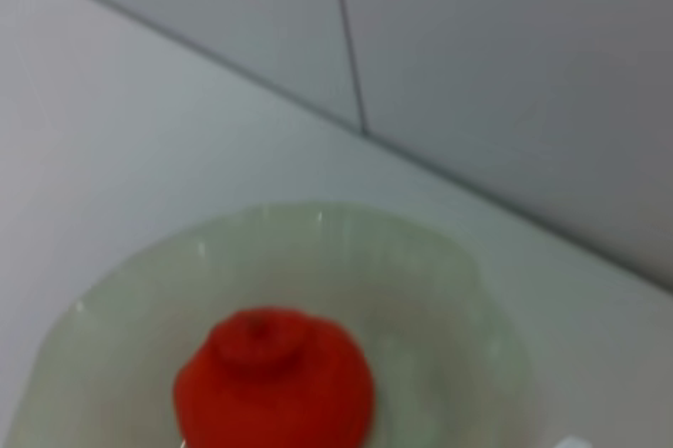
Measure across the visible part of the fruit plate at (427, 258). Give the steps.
Actual size ≈ 21.6 cm
Edge pixels: (33, 371), (528, 371)
Size in the image = 528 - 33 = 495 px
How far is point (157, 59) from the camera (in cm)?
64.9
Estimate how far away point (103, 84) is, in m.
0.63
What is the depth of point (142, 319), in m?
0.41
